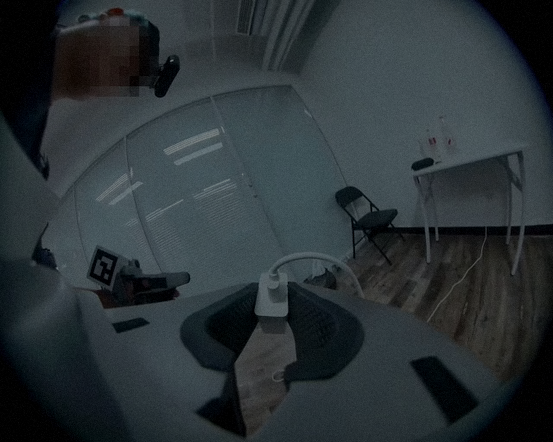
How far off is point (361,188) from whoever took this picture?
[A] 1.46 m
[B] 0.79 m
A
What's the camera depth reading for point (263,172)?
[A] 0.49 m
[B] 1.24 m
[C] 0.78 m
B
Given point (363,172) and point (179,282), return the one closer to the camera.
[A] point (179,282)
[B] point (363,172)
A
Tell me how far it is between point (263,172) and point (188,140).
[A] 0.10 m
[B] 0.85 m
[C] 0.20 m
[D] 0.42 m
B
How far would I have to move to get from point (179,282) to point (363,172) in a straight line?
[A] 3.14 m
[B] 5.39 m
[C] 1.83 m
C
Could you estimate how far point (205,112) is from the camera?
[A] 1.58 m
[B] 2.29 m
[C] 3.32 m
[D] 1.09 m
D
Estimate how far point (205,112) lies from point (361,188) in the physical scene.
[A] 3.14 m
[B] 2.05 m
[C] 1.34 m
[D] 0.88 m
B
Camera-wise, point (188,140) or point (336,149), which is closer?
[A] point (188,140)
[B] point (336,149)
A
